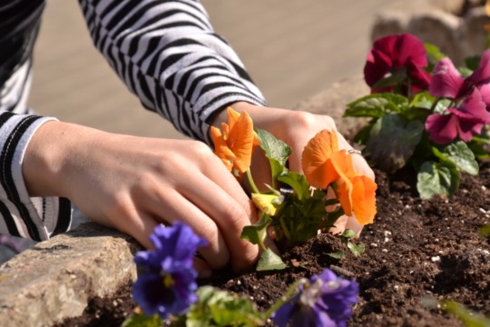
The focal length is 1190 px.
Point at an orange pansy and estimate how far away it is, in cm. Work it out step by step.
Pixel: (340, 174)
Endpoints: (310, 140), (373, 217)
Span in the image = sqrt((373 - 310)**2 + (217 - 140)**2) = 99 px
Physical span ~ 6.3 cm
Distance = focal length * physical span / span in the image = 1190 * 6.3 / 99 = 75.7 cm
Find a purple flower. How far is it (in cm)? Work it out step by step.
Pixel: (168, 271)
Endpoints: (157, 313), (181, 223)
Span in the image = sqrt((181 - 157)**2 + (313 - 223)**2) = 93 px
Physical span ~ 4.8 cm
Distance = focal length * physical span / span in the image = 1190 * 4.8 / 93 = 61.4 cm
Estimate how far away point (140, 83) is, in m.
1.005
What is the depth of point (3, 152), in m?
0.784
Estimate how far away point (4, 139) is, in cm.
78.9
